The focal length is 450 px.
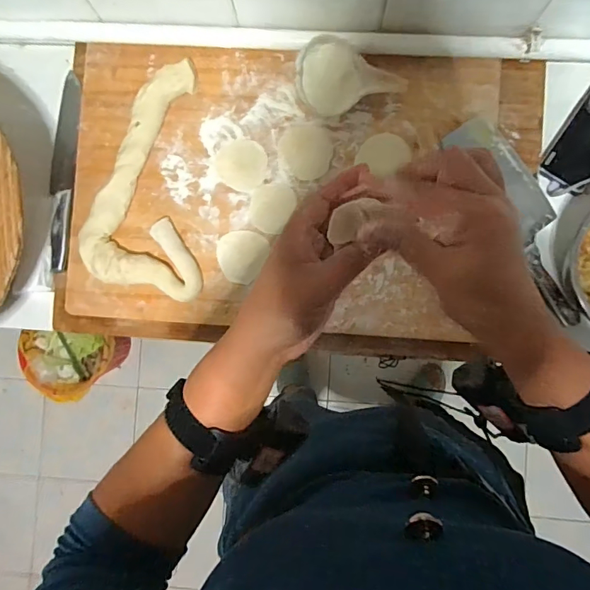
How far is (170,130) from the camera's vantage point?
0.645 metres

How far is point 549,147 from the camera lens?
65.1cm

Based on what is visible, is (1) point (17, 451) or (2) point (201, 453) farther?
(1) point (17, 451)

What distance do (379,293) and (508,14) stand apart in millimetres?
386

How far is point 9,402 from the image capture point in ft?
4.555

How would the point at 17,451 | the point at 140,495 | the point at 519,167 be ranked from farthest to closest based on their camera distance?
the point at 17,451, the point at 519,167, the point at 140,495

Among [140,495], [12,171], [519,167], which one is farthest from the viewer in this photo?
[519,167]

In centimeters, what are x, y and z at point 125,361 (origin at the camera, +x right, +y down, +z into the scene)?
(-53.0, 20.8, 141.0)

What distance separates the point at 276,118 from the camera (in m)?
0.640

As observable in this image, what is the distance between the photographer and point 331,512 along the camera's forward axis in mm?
294

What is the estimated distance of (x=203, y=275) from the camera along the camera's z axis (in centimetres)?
63.9

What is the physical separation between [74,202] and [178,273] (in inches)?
7.46

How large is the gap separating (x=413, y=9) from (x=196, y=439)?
56.9 centimetres

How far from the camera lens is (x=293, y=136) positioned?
64.1 cm

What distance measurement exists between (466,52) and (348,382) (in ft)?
3.158

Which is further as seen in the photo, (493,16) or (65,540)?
(493,16)

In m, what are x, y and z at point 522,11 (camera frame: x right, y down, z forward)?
(0.281, -0.351, 0.559)

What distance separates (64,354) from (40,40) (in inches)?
30.42

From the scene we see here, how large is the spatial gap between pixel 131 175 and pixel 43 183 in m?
0.145

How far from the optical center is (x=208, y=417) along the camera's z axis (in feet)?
1.024

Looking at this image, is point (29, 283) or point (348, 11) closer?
point (348, 11)

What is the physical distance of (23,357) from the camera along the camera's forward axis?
1.176 meters

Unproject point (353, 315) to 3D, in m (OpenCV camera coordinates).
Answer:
(0.081, 0.028, 0.621)
